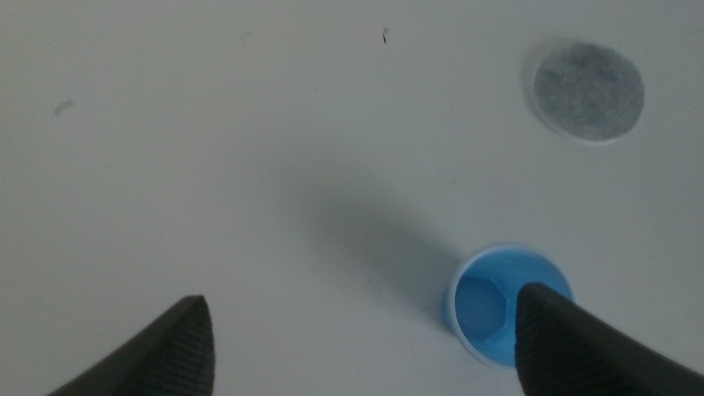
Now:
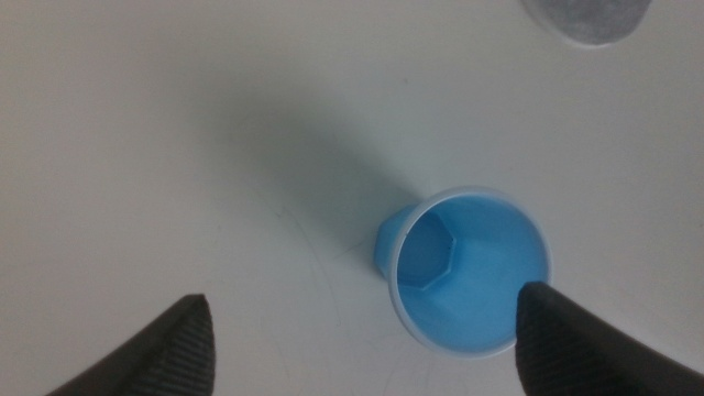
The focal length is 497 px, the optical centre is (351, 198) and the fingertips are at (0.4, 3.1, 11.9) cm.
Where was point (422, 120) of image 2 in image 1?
[470, 208]
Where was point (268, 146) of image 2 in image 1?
[355, 236]
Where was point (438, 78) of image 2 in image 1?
[479, 176]
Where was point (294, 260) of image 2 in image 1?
[379, 319]
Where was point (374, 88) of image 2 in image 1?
[431, 188]
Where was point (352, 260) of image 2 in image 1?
[425, 318]
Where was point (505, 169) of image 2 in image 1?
[542, 241]
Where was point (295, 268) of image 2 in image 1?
[380, 326]
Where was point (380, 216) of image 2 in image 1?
[444, 282]
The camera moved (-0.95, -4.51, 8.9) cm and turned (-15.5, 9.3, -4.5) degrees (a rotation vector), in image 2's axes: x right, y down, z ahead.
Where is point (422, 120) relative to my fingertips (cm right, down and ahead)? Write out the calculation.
In image 1: (470, 208)
Lens distortion: small
With the camera's turn undone = (470, 208) rotated by (15.5, -9.3, 4.5) degrees = (393, 79)
Disparity in y = 79 − 120 = -41 px
Pixels from centre = 79 − 198 = -119 px
Depth = (focal length × move down − pixels from centre × move ahead) ÷ disparity = (497 × (-4.51) − (-119) × 8.9) ÷ (-41) = (-2241.47 − (-1059.1)) ÷ (-41) = -1182.37 ÷ (-41) = 28.8 cm
Right of the camera = (x − centre x) × depth ÷ focal length = (422 − 351) × 28.8 ÷ 497 = 4.1 cm
Down from the camera = (y − centre y) × depth ÷ focal length = (120 − 198) × 28.8 ÷ 497 = -4.5 cm
Offset = (right, down, depth) − fingertips = (4.1, -4.5, 28.8) − (0.4, 3.1, 11.9) = (3.7, -7.6, 16.9) cm
Is that point where the fingertips would close? no
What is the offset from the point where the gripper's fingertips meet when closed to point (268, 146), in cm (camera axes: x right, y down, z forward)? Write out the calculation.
In image 1: (355, 236)
Lens distortion: small
With the camera's turn undone = (355, 236) rotated by (15.5, -9.3, 4.5) degrees = (275, 97)
Disparity in y = 97 − 146 = -49 px
Pixels from centre = 97 − 198 = -101 px
Depth = (focal length × move down − pixels from centre × move ahead) ÷ disparity = (497 × (-4.51) − (-101) × 8.9) ÷ (-49) = (-2241.47 − (-898.9)) ÷ (-49) = -1342.57 ÷ (-49) = 27.4 cm
Right of the camera = (x − centre x) × depth ÷ focal length = (268 − 351) × 27.4 ÷ 497 = -4.6 cm
Down from the camera = (y − centre y) × depth ÷ focal length = (146 − 198) × 27.4 ÷ 497 = -2.9 cm
Offset = (right, down, depth) − fingertips = (-4.6, -2.9, 27.4) − (0.4, 3.1, 11.9) = (-5.0, -6.0, 15.5) cm
Is that point where the fingertips would close? no
